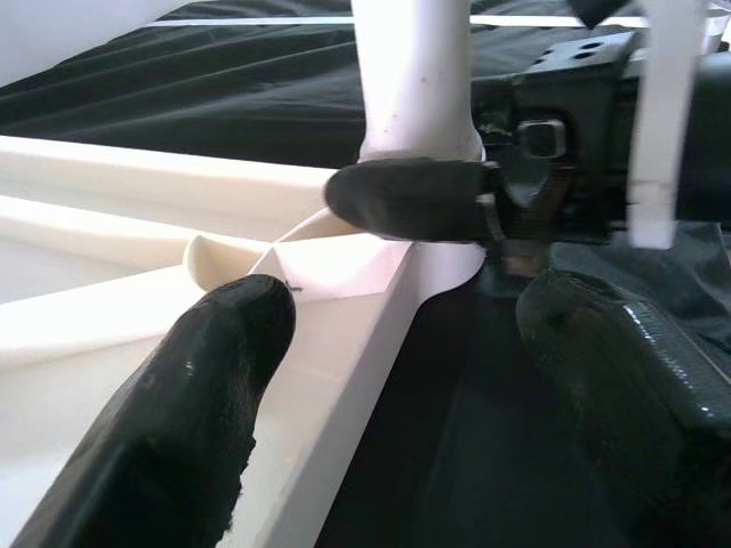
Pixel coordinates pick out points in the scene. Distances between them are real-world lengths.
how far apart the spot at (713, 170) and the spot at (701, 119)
0.5 inches
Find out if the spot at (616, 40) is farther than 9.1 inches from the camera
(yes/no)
no
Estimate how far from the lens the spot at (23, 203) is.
8.9 inches
